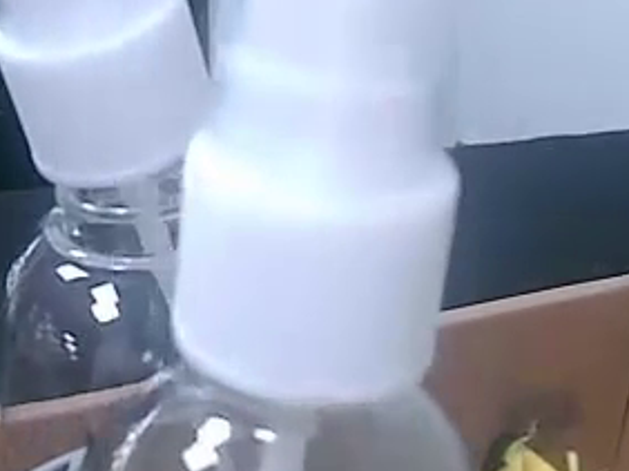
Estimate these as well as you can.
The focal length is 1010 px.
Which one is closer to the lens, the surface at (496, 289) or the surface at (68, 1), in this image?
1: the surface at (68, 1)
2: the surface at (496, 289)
1

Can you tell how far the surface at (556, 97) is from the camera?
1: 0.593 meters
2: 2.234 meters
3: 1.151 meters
3

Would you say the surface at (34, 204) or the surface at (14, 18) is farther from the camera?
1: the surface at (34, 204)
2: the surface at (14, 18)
1

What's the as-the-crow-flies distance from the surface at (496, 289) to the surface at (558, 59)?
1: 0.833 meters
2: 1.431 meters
1

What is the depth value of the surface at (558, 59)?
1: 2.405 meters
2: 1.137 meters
2

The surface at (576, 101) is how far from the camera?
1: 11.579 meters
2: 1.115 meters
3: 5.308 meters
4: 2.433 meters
2

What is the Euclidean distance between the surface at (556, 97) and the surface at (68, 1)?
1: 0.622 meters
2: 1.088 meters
2

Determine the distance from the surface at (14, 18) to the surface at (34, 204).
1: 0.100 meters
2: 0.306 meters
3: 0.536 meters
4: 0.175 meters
2

